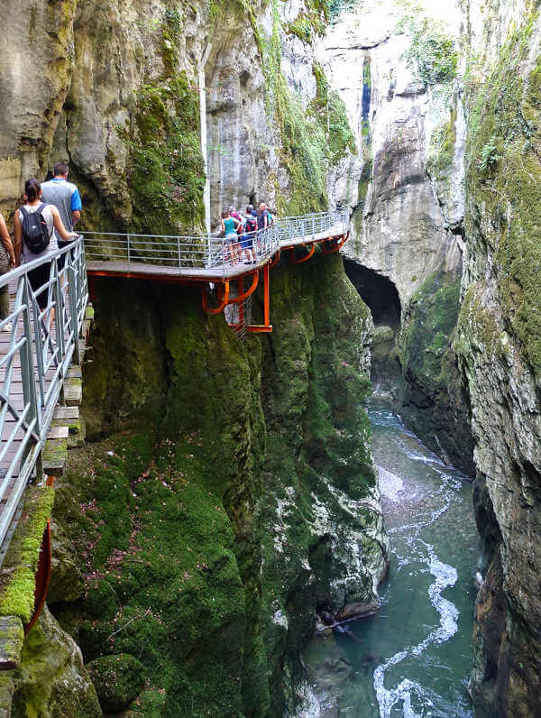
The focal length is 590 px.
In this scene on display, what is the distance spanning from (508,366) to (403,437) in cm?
2186

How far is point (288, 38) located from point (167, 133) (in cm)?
1557

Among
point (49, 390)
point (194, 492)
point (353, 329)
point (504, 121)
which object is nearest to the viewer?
point (49, 390)

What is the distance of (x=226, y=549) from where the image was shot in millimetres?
11148

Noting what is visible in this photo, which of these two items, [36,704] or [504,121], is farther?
[504,121]

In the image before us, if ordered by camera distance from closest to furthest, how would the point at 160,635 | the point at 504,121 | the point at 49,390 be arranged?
the point at 49,390
the point at 160,635
the point at 504,121

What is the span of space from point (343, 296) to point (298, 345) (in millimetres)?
5892

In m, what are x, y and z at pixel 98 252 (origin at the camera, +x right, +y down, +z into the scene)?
(-3.30, -2.05, 11.44)

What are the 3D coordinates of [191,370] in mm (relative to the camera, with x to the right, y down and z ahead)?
(-1614, 231, 12172)

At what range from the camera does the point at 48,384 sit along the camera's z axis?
16.3 ft

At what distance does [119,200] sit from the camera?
1152 centimetres

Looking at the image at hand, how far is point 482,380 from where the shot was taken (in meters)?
17.3

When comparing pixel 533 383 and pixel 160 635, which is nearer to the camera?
pixel 160 635

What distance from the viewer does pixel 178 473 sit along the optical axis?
37.7 ft

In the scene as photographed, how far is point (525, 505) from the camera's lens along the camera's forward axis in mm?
14703

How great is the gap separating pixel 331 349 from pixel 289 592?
954cm

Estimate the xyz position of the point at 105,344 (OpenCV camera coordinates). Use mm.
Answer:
(-3174, -285, 11414)

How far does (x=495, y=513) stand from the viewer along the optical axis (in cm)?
1656

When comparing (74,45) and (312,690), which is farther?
(312,690)

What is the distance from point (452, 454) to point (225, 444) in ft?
76.5

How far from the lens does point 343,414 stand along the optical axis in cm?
2211

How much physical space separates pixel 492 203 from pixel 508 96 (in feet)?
9.87

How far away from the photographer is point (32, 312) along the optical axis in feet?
13.9
